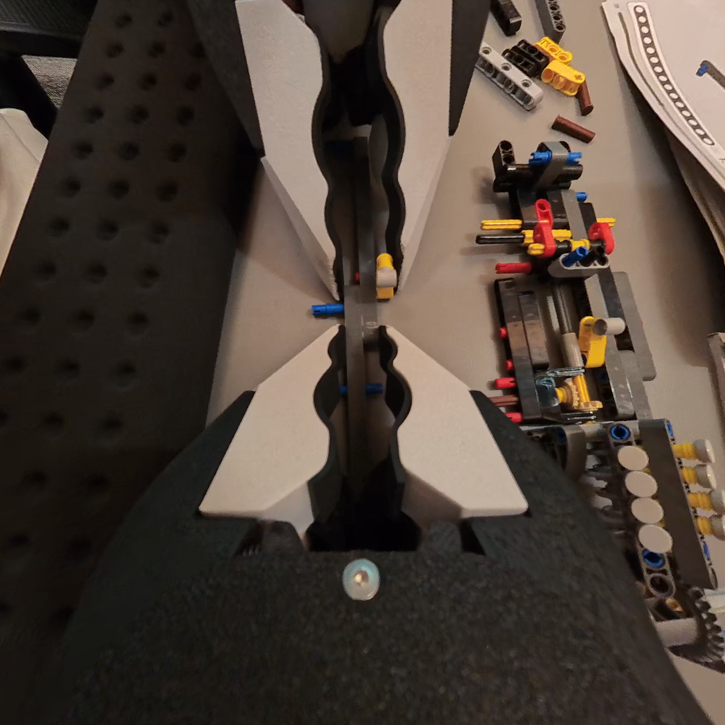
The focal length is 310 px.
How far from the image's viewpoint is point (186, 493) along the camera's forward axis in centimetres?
6.7

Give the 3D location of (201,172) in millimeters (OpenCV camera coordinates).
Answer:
(-77, -91, 152)

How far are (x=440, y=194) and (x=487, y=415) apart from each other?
0.451 feet

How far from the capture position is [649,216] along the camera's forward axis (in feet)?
0.547

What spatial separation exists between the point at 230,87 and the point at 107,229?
87mm

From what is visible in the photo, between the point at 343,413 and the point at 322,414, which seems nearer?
the point at 322,414

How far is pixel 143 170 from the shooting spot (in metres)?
0.152

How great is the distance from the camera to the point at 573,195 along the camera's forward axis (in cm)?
16.1

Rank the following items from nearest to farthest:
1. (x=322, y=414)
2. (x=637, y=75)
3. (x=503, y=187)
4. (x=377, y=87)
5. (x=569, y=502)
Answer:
1. (x=569, y=502)
2. (x=322, y=414)
3. (x=377, y=87)
4. (x=503, y=187)
5. (x=637, y=75)

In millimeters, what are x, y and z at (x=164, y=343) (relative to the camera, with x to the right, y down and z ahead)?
(-83, -8, 133)

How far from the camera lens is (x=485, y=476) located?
0.069m

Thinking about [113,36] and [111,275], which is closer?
[111,275]

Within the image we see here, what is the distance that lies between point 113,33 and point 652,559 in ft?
1.115

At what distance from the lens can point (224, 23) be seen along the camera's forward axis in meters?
0.099

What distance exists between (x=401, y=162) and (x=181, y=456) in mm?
126

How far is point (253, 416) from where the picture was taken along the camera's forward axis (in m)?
0.086

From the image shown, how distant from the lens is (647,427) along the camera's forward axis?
11.5cm

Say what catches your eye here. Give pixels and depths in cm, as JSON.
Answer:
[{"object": "dark beam", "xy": [353, 312], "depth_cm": 15.2}]
